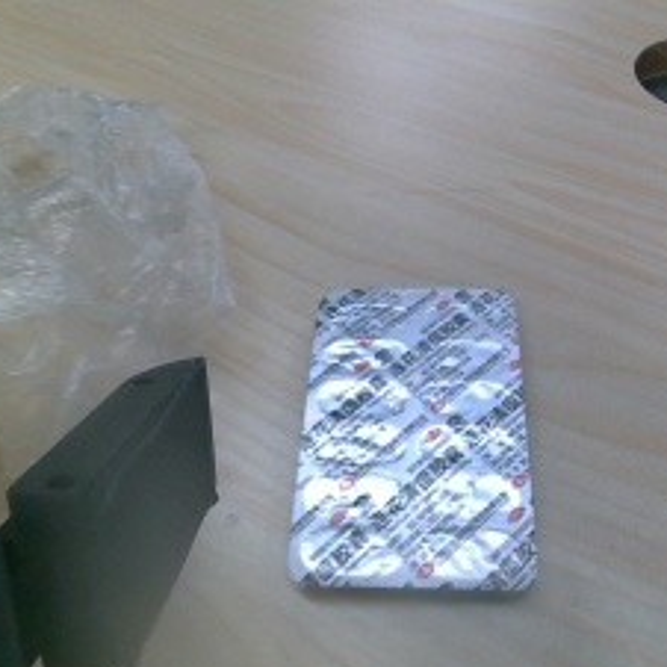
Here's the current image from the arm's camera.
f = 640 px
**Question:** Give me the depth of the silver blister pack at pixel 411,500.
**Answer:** 15.5 cm, roughly.

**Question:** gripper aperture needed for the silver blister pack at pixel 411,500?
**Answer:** Somewhere near 5.7 cm.

